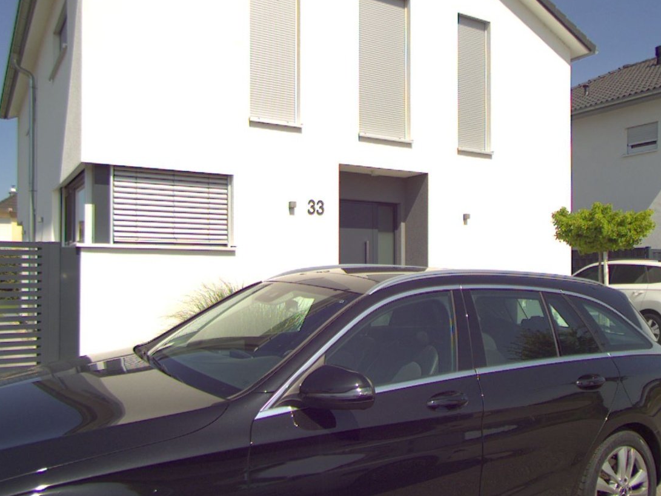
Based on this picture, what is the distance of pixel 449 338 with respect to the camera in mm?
2724

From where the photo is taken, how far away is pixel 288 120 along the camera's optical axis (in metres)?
8.44

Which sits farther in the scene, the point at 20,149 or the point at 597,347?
the point at 20,149

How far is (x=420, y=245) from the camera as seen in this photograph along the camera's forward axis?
994 cm

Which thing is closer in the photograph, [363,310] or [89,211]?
[363,310]

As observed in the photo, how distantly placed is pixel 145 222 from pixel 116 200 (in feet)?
1.45

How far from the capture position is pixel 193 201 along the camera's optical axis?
26.0 feet

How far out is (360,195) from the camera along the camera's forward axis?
9925 millimetres

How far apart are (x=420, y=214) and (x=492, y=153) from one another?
195 cm

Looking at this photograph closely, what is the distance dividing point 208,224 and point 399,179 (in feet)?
12.3

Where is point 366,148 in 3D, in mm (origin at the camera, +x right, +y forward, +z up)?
(545, 9267, 1481)

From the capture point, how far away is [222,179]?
320 inches

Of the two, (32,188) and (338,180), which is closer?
(338,180)

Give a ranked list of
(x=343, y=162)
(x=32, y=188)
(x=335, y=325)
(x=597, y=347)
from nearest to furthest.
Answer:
1. (x=335, y=325)
2. (x=597, y=347)
3. (x=343, y=162)
4. (x=32, y=188)

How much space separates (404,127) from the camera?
981 cm

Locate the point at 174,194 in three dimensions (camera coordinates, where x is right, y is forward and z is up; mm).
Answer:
(-2044, 7773, 671)

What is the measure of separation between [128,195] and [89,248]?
843mm

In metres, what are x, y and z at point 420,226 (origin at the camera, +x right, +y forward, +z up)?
(1.50, 9.95, 0.34)

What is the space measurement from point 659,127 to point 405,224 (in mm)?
9640

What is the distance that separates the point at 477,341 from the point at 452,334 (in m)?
0.40

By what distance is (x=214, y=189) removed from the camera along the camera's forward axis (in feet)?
26.6

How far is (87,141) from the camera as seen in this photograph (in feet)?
23.3

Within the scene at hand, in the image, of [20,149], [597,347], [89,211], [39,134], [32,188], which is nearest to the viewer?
[597,347]
